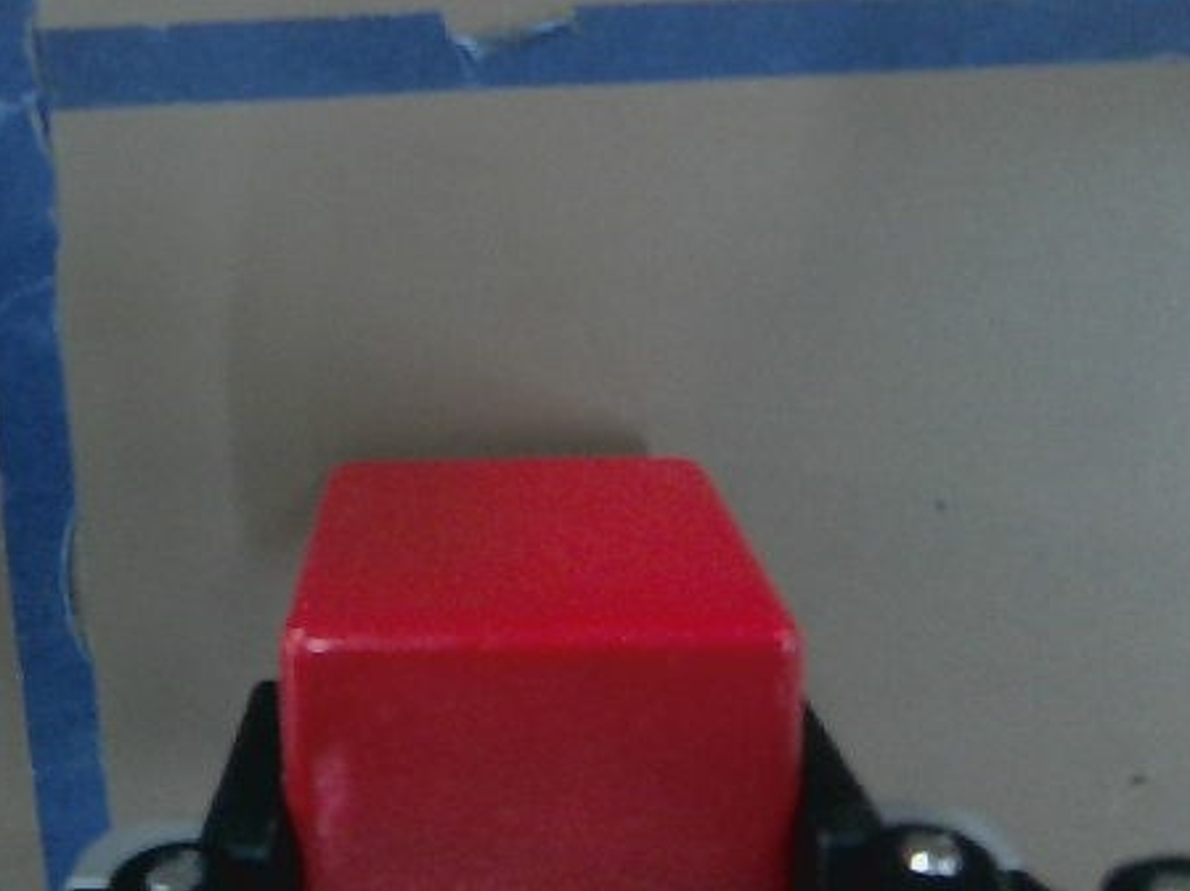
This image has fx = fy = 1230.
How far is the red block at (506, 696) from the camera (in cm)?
11.7
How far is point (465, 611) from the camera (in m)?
0.118
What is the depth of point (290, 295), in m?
0.159
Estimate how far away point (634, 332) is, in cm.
16.2
